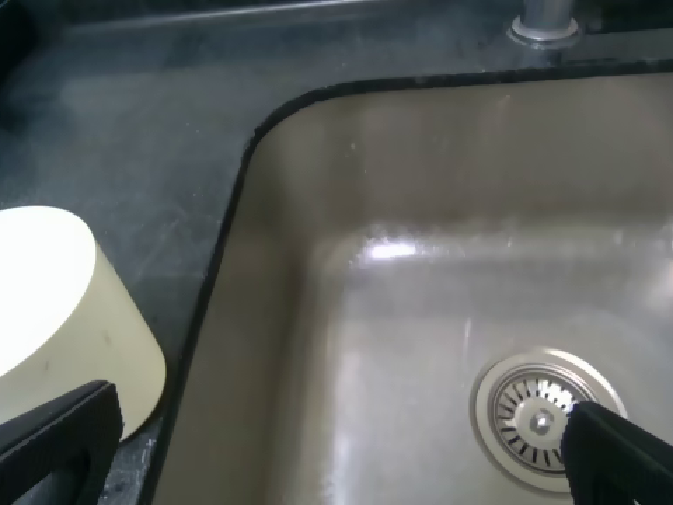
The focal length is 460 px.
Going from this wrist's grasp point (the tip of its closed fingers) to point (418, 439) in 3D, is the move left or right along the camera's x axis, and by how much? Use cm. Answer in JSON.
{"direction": "right", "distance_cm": 6.5}

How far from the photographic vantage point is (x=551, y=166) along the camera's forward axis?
403 millimetres

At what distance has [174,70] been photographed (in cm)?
39.8

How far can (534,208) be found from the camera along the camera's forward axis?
17.32 inches

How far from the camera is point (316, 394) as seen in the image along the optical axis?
39.2 centimetres

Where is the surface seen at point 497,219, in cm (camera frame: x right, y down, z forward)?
(15.9, -3.3, 45.3)

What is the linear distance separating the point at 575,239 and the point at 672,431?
0.609 feet

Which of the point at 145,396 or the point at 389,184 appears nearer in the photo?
the point at 145,396

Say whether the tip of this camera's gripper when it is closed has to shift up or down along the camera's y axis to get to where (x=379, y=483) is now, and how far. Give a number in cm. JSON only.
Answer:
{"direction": "down", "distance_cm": 14.5}

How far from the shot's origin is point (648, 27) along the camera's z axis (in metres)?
0.365

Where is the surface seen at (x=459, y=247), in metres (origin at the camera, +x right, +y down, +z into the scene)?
(0.125, -0.005, 0.465)

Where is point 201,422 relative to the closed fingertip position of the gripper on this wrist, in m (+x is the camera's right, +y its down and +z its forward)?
(-0.071, 0.056, 0.136)

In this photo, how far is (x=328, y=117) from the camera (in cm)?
36.9

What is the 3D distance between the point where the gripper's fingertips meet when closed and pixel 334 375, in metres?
0.315

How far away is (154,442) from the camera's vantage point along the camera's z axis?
19.7cm

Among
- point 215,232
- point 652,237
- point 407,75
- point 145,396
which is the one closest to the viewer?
point 145,396

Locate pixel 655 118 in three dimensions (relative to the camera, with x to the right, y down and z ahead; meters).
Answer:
(0.256, -0.108, 0.364)

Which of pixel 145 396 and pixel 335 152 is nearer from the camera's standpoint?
pixel 145 396

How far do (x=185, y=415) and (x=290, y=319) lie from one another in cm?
18.6

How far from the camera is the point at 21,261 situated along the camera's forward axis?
0.520 ft

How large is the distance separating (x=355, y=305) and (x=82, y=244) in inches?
12.25

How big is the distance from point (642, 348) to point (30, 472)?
442mm

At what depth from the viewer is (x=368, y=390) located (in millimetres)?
394

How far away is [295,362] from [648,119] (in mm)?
352

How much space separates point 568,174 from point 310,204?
23.4cm

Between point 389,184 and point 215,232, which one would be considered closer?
point 215,232

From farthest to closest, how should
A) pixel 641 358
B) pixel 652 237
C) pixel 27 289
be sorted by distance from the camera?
pixel 652 237, pixel 641 358, pixel 27 289
